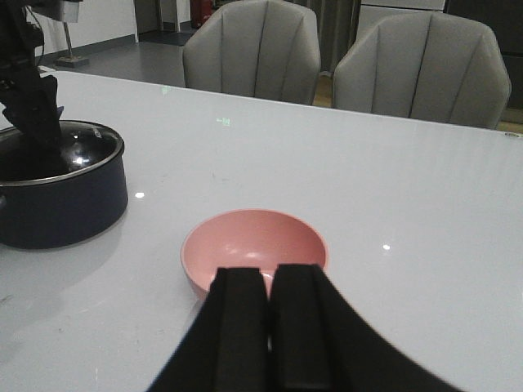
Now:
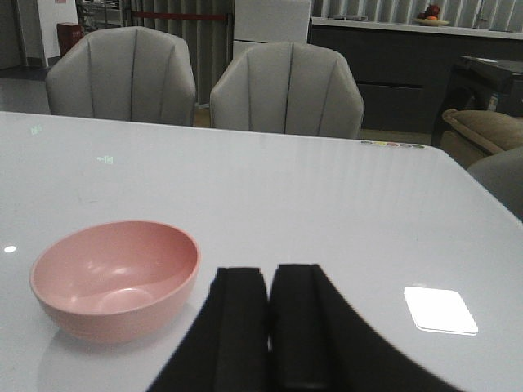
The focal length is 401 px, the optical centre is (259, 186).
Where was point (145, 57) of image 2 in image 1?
[273, 30]
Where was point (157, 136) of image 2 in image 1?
[281, 115]
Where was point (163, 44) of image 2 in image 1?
[292, 16]
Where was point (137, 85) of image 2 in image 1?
[263, 58]
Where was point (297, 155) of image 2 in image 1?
[427, 145]
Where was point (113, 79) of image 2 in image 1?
[242, 52]
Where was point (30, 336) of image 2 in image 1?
[176, 303]
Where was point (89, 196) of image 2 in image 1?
[221, 174]
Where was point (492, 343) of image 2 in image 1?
out of view
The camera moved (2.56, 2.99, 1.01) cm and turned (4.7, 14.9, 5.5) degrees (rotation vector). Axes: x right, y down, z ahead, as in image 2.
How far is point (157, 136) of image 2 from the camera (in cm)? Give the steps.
Same point in image 1: (281, 115)
Lens distortion: small
Corrected for the turn = (281, 115) rotated by (-4.7, -14.9, -5.5) degrees = (170, 151)
Parallax in y = 151 − 136 = 15 px
Pixels from centre = 151 − 186 = -35 px
Depth = (focal length × move down − pixels from centre × move ahead) / parallax = (401 × 2.99 − (-35) × 1.01) / 15 = (1198.99 − (-35.35)) / 15 = 1234.34 / 15 = 82.3 cm
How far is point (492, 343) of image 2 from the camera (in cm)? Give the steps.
Same point in image 1: out of view, so can't triangulate
Depth ≈ 36.1 cm
